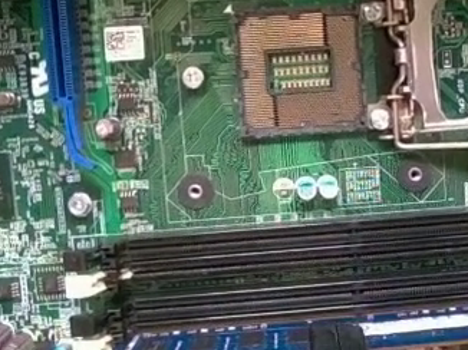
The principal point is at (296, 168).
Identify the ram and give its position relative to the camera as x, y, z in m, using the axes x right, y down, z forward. (-0.026, 0.056, 0.180)
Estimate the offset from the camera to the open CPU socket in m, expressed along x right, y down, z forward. (-0.004, -0.032, 0.189)
